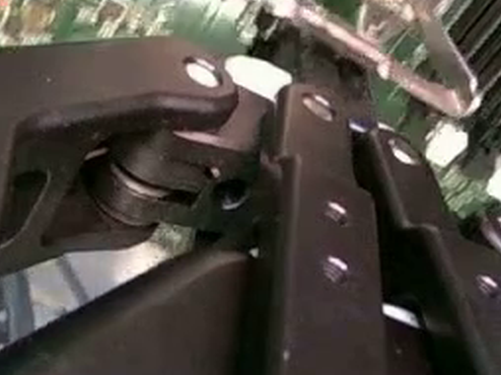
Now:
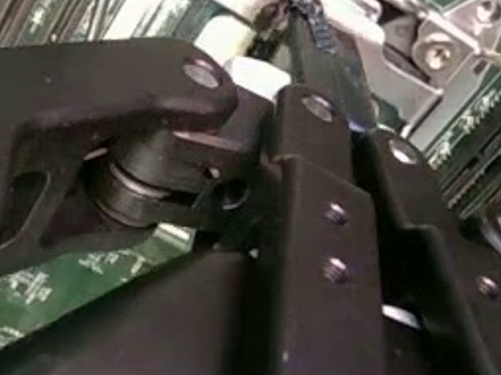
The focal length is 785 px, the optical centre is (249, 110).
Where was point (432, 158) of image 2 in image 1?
out of view
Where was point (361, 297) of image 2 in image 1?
on the gripper
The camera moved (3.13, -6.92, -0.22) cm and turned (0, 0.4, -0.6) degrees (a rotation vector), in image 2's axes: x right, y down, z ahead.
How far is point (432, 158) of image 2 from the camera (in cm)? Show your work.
Match in image 1: out of view, so can't triangulate
Depth ≈ 18.4 cm
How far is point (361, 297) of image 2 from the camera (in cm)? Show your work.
Match in image 1: it moves with the camera, so can't triangulate
Depth ≈ 8.3 cm
